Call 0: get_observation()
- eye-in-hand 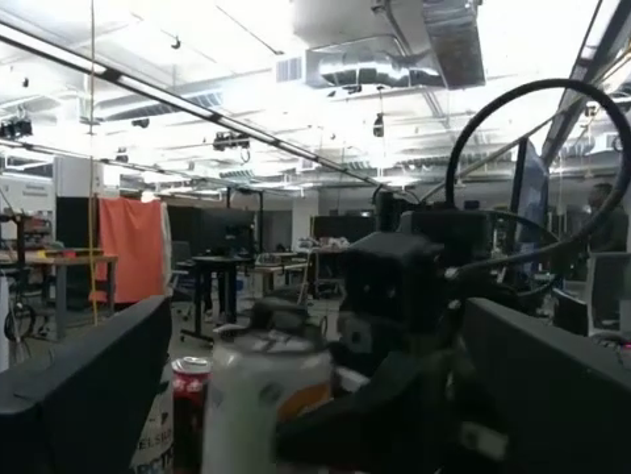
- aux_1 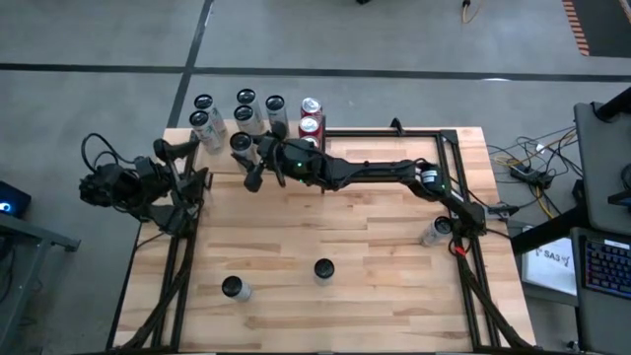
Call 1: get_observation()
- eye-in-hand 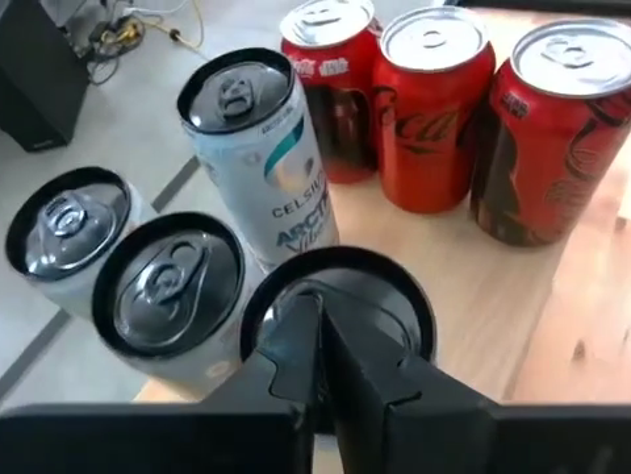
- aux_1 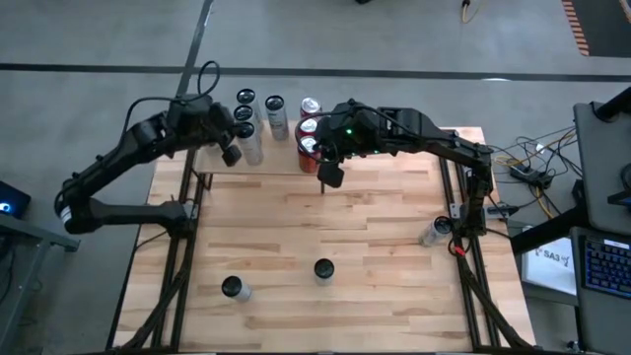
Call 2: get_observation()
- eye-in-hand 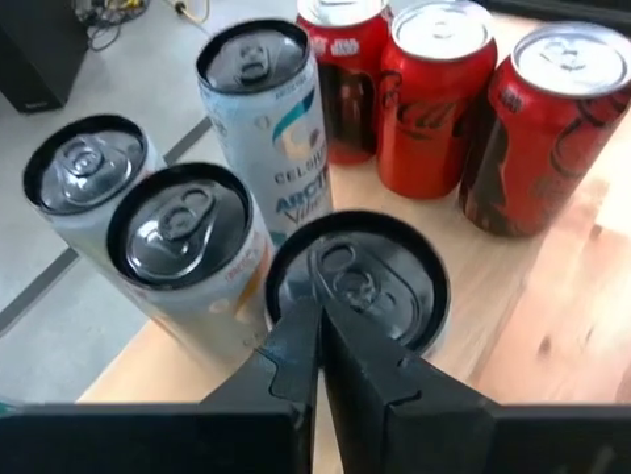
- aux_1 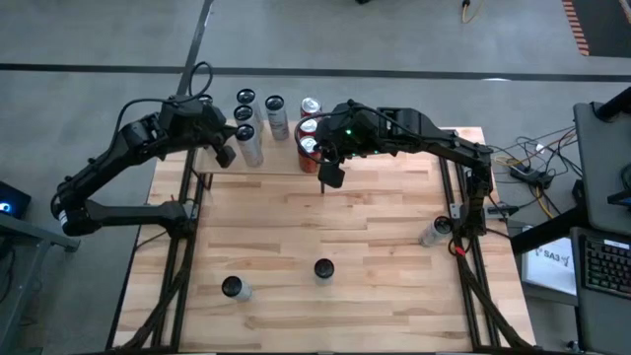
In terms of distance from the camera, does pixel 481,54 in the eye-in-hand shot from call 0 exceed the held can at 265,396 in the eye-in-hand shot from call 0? Yes
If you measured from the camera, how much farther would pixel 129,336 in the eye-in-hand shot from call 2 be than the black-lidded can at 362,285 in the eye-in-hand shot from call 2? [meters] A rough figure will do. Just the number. 1.2
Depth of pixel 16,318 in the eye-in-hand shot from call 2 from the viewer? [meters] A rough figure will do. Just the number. 1.4
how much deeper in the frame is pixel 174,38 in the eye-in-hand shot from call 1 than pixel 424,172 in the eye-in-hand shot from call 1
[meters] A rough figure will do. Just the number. 2.1
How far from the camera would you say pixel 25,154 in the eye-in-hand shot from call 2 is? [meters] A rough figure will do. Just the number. 1.9
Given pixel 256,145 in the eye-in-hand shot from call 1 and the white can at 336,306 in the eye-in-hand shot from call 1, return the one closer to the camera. white can at 336,306 in the eye-in-hand shot from call 1
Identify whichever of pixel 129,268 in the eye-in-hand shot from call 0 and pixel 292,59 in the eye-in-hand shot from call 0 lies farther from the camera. pixel 129,268 in the eye-in-hand shot from call 0
